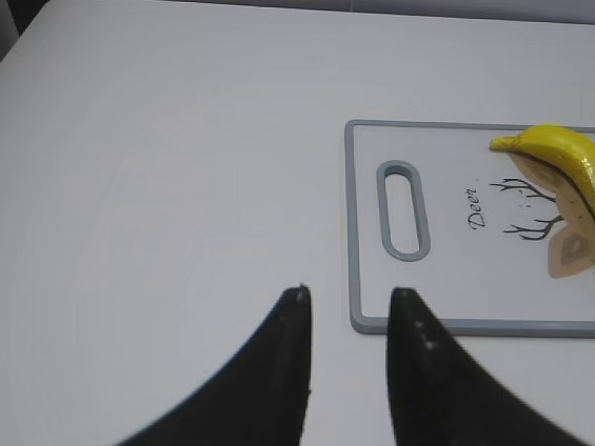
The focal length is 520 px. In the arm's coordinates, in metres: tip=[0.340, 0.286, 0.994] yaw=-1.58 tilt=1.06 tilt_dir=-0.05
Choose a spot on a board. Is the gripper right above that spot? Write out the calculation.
Board: pixel (501, 264)
Spot straight below the gripper: below the picture
Error right in the picture ≈ 0.144 m
Error up in the picture ≈ 0.174 m
Picture right, in the arm's axes = (cos(yaw), sin(yaw)) = (cos(-1.58), sin(-1.58)) = (-0.009, -1.000)
Picture up, in the arm's axes = (-sin(yaw), cos(yaw)) = (1.000, -0.009)
Move = error right * picture right + error up * picture up = 0.144 * (-0.009, -1.000) + 0.174 * (1.000, -0.009) = (0.173, -0.146) m
New position = tip + move = (0.340, 0.286) + (0.173, -0.146) = (0.513, 0.140) m
Distance to move = sqrt(0.173^2 + (-0.146)^2) = 0.226 m
Lined up (within 0.02 m)? 0.226 >= 0.02, so no
